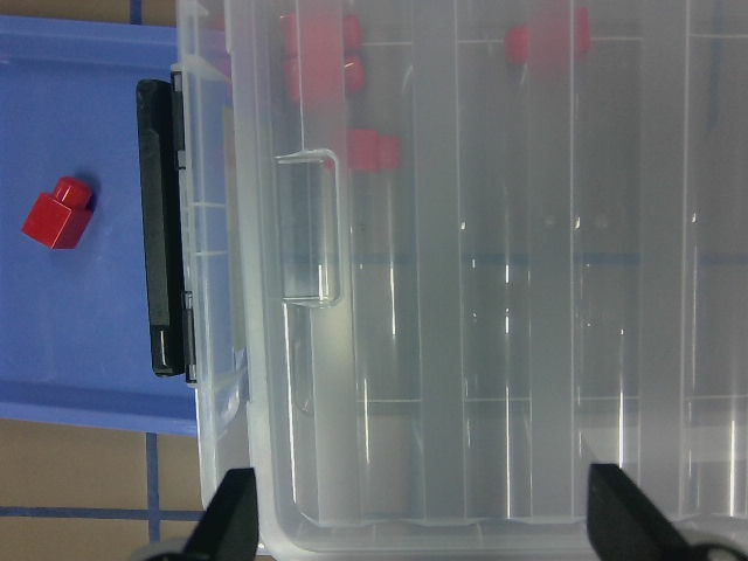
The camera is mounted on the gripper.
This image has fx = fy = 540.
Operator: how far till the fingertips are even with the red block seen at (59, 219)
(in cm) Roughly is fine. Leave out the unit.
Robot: 29
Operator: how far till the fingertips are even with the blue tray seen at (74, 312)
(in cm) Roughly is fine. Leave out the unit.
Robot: 32
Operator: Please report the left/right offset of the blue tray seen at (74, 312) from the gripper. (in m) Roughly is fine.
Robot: 0.28 to the left
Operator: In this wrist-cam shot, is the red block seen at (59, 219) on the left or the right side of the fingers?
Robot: left
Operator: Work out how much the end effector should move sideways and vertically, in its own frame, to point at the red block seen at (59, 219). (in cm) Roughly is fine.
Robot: 28 to the left and 8 up
